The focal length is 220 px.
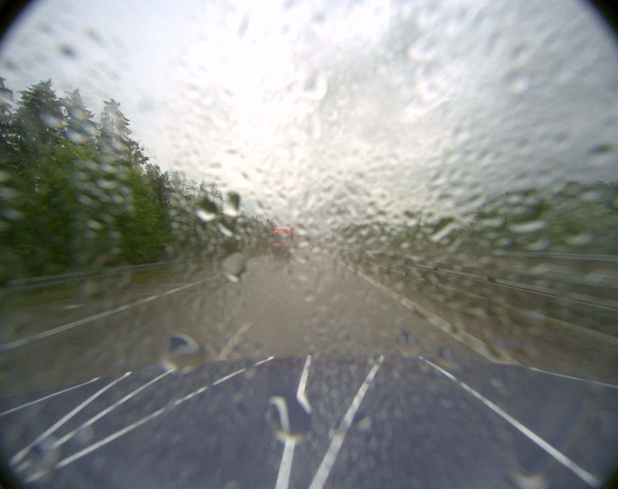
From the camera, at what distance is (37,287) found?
6.37 meters

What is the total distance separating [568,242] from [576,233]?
212cm

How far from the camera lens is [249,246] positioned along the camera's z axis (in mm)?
39421

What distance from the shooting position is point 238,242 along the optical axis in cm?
3417

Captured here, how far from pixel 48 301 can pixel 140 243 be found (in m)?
7.22

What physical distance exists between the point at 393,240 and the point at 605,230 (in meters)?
36.3

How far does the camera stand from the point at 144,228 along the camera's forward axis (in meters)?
12.5

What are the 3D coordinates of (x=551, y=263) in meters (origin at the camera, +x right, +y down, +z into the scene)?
(16.67, 1.10, 15.01)

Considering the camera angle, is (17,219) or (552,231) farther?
(552,231)

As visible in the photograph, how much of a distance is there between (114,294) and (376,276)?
10.8 metres

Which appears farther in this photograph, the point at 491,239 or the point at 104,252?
the point at 491,239

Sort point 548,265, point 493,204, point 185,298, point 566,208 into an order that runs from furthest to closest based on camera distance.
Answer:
point 493,204 > point 566,208 > point 548,265 > point 185,298

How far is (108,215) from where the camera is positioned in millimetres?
10985

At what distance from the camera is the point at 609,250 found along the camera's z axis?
14.3m

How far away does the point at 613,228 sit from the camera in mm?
14264

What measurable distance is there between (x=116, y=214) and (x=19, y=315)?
29.9 feet

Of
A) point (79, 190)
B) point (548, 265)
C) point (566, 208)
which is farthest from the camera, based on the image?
point (566, 208)

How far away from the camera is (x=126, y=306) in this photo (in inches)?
248

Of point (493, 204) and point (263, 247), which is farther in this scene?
point (263, 247)

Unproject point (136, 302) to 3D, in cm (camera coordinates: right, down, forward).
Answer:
(-540, 172, 672)

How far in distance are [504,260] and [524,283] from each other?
1253cm

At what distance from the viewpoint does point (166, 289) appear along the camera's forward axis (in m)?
8.61

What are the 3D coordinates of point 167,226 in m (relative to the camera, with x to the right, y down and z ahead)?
(-11.03, -1.57, 16.74)
